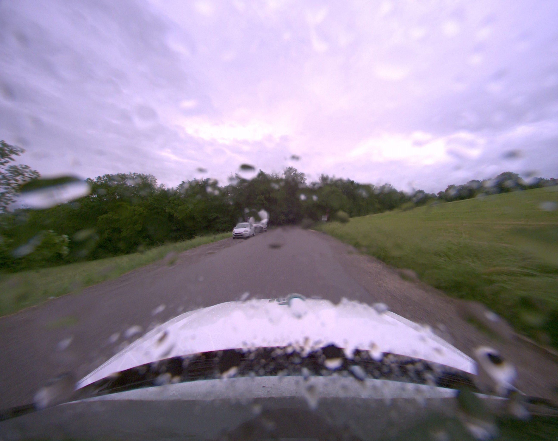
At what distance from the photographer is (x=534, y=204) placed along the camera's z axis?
15.4 m

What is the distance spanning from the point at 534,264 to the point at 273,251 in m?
8.00

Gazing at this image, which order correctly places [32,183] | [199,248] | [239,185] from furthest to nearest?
[239,185] → [199,248] → [32,183]

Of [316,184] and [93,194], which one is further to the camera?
[93,194]

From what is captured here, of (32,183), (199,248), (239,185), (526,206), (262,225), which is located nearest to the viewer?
(32,183)

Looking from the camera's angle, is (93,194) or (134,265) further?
(93,194)

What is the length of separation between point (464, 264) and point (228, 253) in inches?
324

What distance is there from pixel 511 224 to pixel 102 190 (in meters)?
71.0

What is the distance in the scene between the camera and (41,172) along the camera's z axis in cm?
800

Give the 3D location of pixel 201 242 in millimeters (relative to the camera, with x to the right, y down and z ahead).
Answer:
(-6311, 1759, 16206)

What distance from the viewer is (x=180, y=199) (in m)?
48.6

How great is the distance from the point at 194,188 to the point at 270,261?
163 feet

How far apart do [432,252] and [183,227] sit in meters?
52.8

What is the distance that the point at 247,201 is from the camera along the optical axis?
1864 inches

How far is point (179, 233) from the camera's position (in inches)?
1934

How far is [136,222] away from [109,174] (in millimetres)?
26001

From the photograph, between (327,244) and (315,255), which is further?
(327,244)

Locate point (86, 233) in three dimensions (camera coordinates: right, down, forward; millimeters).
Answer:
(-47184, 3268, 50261)

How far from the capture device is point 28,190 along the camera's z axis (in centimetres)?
764

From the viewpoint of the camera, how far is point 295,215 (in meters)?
69.7

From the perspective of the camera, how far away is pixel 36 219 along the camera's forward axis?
5385cm

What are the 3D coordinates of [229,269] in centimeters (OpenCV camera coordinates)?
(-164, 154, 643)

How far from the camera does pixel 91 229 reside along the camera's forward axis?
2011 inches
